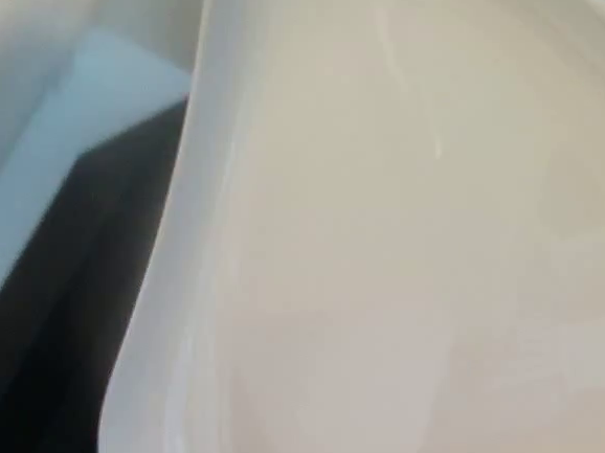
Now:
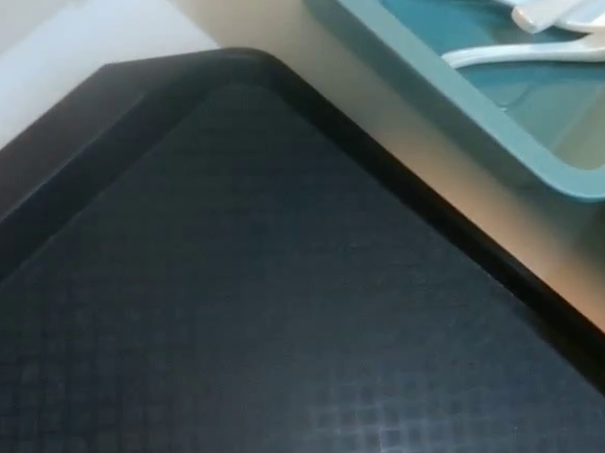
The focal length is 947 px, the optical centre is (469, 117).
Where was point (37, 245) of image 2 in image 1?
[73, 360]
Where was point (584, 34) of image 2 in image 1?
out of view
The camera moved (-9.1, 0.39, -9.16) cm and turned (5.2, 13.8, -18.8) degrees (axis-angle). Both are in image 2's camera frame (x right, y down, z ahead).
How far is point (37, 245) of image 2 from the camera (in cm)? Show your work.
In image 1: (73, 360)
Lens distortion: small
With the camera's turn undone = (73, 360) rotated by (-5.2, -13.8, 18.8) degrees = (-330, 289)
Parallax in x = -330 - 37 = -367 px
Pixels from centre = -330 - 469 = -799 px
Depth = (focal length * move right - pixels from centre * move ahead) / parallax = (947 * (-9.1) - (-799) * (-9.16)) / (-367) = (-8617.7 - 7318.84) / (-367) = -15936.54 / (-367) = 43.4 cm
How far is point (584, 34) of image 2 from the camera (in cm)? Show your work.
In image 1: out of view, so can't triangulate
Depth ≈ 56.8 cm
